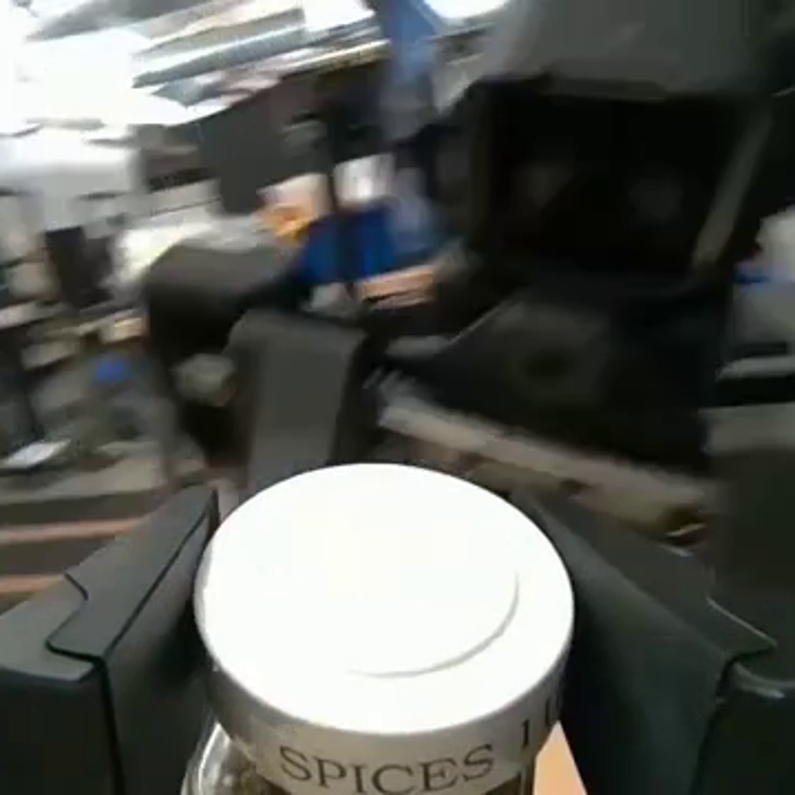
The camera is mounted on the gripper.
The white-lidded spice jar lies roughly 3 centimetres from the fingertips.
